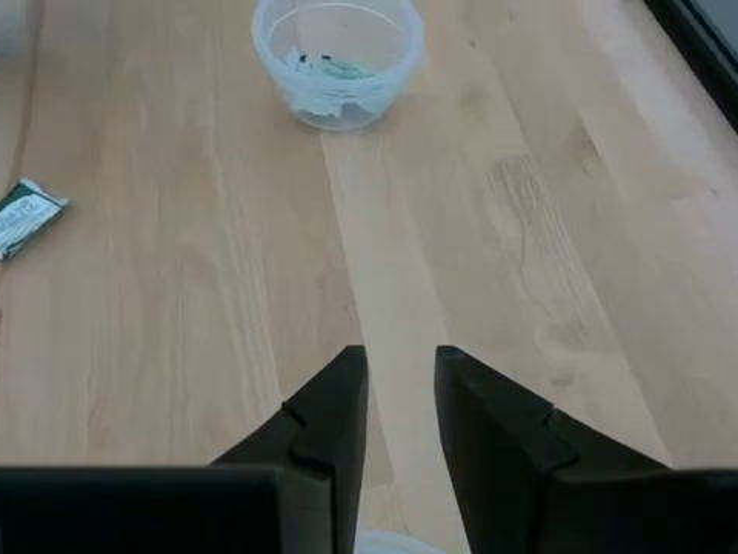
Which is farther out, the point at (608, 445) or the point at (672, 190)? Reply in plain English.

Checking the point at (608, 445) against the point at (672, 190), the farther from the camera turns out to be the point at (672, 190).

the point at (208, 268) vs the point at (174, 83), which is further away
Reply in plain English.

For the point at (208, 268) versus the point at (174, 83), the deeper object is the point at (174, 83).

distance camera the point at (268, 146)
Measure in centimeters. Reply in plain English.

The camera is separated from the point at (268, 146) by 32.7 cm.

Camera distance of the point at (371, 456) in centimeters? Reply in plain English.

The camera's distance to the point at (371, 456) comes out to 24.4 cm.

Using depth, how far is the point at (208, 268) from the point at (174, 83) in centimeters? Reply in plain English.

The estimated distance from the point at (174, 83) to the point at (208, 268) is 15.2 cm.

In this picture, how far from the camera is the point at (692, 131) in centimeters? Reply in plain English.

The depth of the point at (692, 131) is 37.3 cm.

